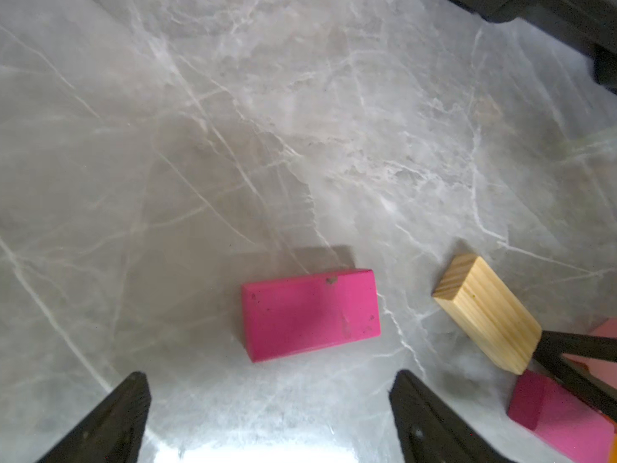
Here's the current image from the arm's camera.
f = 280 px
Operator: By how much, and which way, is the magenta building block at (310, 314) off to the side of the gripper? (Unit: mm)
Robot: 18 millimetres to the right
Operator: How far above or below the gripper's pointing line is the magenta building block at (310, 314) in the wrist camera image? (Unit: mm)
Robot: 4 millimetres up
Operator: From the fingertips, how far forward (along the gripper axis) is the magenta building block at (310, 314)? (Unit: mm)
Robot: 30 millimetres
